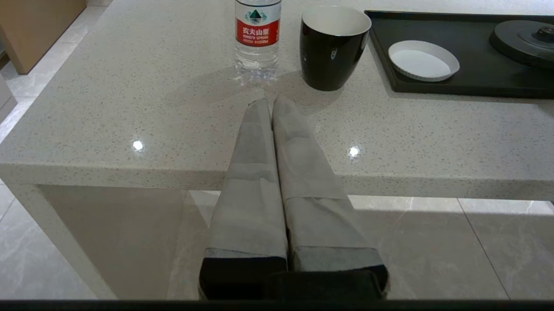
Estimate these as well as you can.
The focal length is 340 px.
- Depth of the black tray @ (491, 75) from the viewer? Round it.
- The black tray @ (491, 75) sits about 20 inches away.
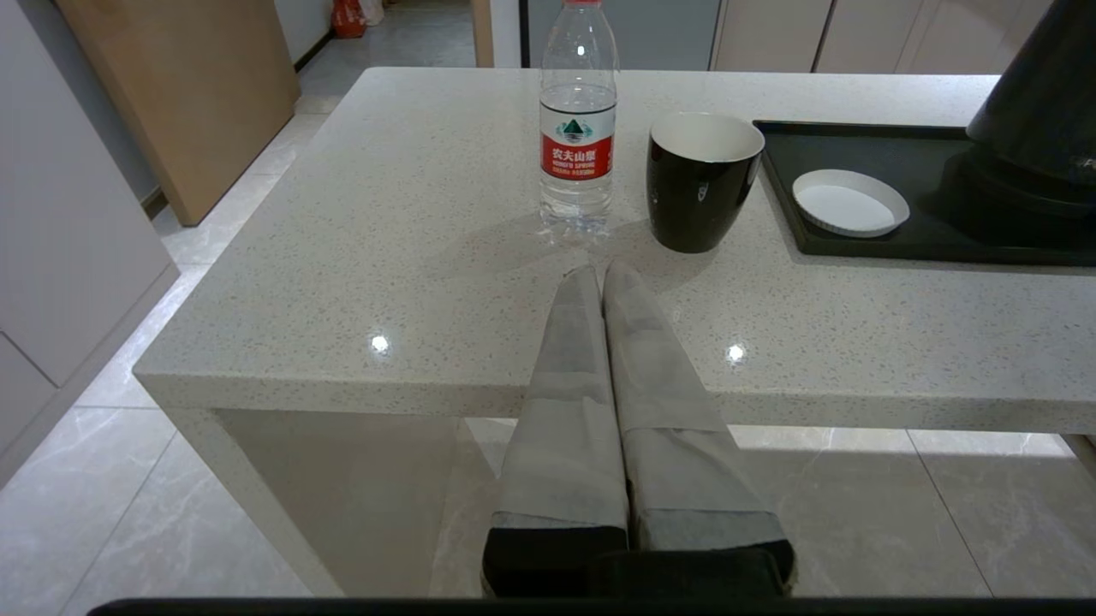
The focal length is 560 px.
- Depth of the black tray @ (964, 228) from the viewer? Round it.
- The black tray @ (964, 228) sits about 20 inches away.
